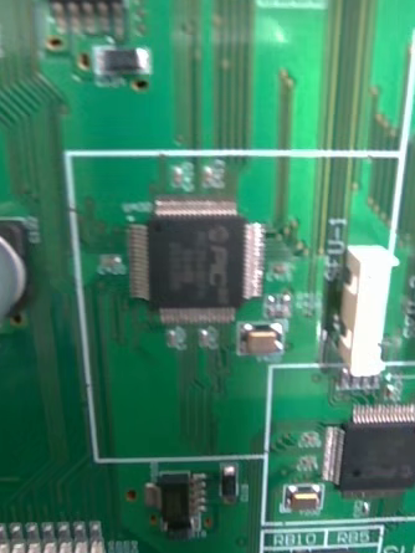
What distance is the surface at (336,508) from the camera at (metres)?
0.062 m or so.

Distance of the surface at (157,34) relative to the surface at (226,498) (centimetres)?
Close to 5.3 cm.

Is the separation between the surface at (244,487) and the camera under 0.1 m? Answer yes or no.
yes

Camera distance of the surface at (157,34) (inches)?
It's roughly 1.7 in from the lens.

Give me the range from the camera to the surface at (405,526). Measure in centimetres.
About 6.4 cm from the camera.

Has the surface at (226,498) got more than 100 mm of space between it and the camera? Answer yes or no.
no

